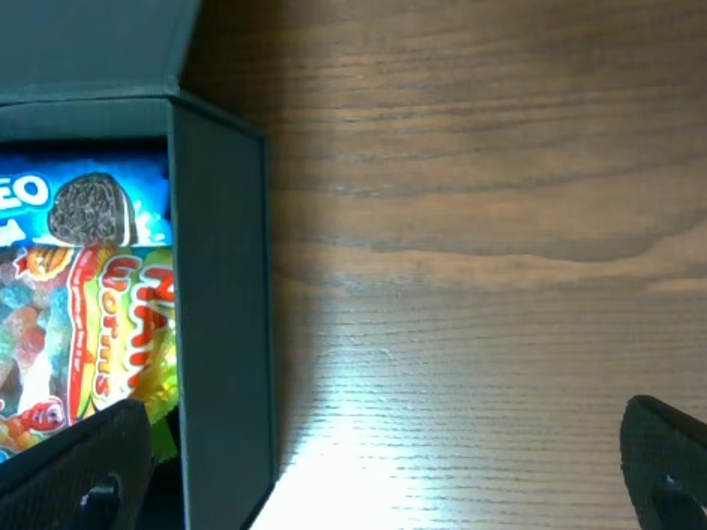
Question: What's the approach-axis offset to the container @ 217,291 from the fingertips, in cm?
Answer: 9.5

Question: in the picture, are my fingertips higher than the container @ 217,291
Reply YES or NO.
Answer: NO

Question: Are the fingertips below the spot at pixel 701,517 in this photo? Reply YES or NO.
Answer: NO

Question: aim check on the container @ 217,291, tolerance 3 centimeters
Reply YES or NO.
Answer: NO

